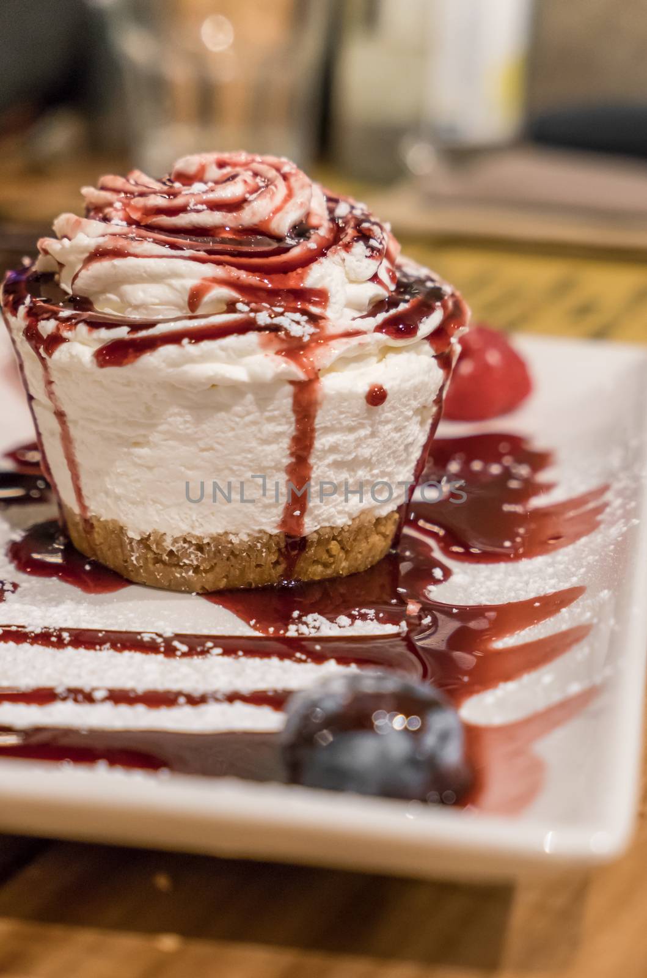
<question>What's the real length of the blueberry at (x=376, y=738), longest dimension, in millimetres? Answer in a sentence.</question>
<answer>I'd guess 20 mm.</answer>
<question>Need to know how long the biscuit crust base at (x=230, y=555) is before moving on. Give it in millimetres. Tell me briefly.</question>
<answer>close to 44 mm</answer>
<question>Ignore everything else; how wide is the raspberry at (x=486, y=378), in millimetres? Tell me briefly.</question>
<answer>16 mm</answer>
